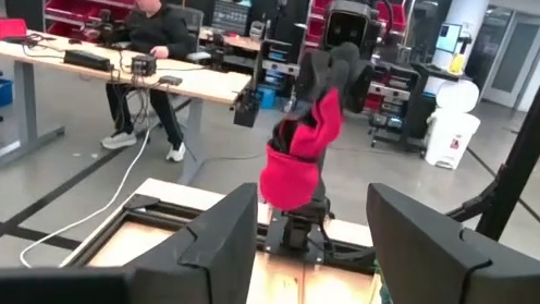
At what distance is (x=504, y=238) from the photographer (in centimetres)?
268.0

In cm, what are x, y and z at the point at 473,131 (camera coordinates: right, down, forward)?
(208.9, -21.3, 352.7)

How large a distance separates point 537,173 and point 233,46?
156.73 inches

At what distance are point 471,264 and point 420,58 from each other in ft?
15.335

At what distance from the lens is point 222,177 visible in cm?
272.9

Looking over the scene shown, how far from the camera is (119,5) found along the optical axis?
4330mm

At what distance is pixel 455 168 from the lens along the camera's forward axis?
3787mm

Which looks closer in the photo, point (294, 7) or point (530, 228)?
point (530, 228)

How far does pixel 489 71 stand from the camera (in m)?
4.812

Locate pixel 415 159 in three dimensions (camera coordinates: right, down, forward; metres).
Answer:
(1.604, 0.083, 3.829)

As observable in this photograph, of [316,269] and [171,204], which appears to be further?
[171,204]

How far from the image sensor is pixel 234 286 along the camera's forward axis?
0.259 feet

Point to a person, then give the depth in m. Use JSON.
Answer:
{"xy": [149, 28], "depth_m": 2.470}

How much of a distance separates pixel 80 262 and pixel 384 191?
2.216 feet

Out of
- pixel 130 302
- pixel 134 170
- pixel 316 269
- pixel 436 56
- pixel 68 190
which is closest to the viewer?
pixel 130 302

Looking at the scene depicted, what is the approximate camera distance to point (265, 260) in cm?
72.8

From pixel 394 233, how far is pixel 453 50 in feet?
14.042

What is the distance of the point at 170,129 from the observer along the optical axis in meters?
2.608

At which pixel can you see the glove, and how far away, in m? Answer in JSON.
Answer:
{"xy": [296, 165], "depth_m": 0.354}
